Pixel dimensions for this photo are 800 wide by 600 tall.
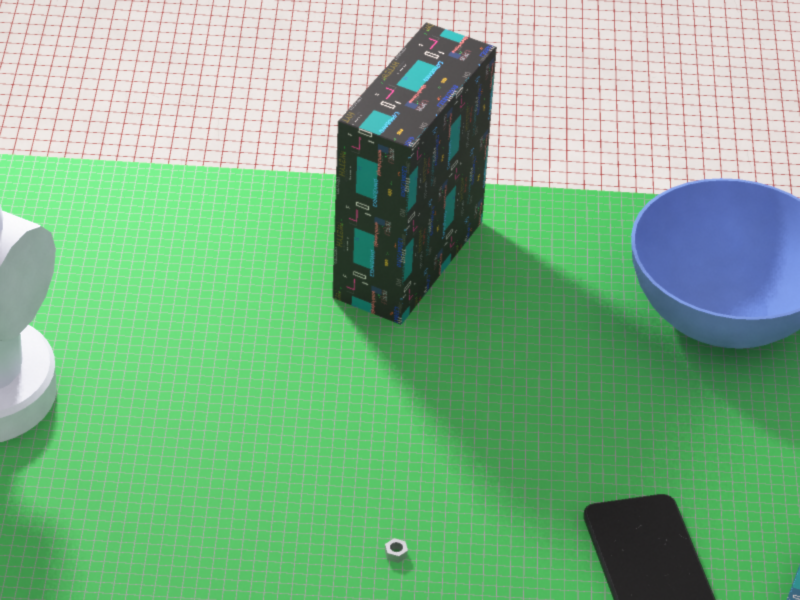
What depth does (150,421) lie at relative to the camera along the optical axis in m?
2.06

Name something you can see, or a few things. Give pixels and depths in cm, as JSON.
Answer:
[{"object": "nut", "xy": [398, 546], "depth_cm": 197.0}]

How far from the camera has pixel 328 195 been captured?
89.72 inches

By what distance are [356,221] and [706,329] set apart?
11.95 inches

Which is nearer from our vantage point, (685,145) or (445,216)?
(445,216)

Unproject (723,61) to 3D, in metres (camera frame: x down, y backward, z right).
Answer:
(-0.343, -3.644, 0.466)

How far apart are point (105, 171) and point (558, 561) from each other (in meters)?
0.60

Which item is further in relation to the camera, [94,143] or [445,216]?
[94,143]

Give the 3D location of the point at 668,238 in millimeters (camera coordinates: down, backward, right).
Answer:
(-54, -2203, 234)

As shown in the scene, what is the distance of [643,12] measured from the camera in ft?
12.21

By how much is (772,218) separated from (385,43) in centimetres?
150.7

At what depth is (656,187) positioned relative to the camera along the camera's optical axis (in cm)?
343.2

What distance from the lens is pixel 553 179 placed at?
3436 millimetres

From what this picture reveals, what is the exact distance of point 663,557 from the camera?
1967mm

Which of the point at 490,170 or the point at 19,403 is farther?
the point at 490,170

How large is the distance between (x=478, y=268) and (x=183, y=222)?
0.27 m

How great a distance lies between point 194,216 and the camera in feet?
7.38

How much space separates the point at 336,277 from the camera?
2161 mm
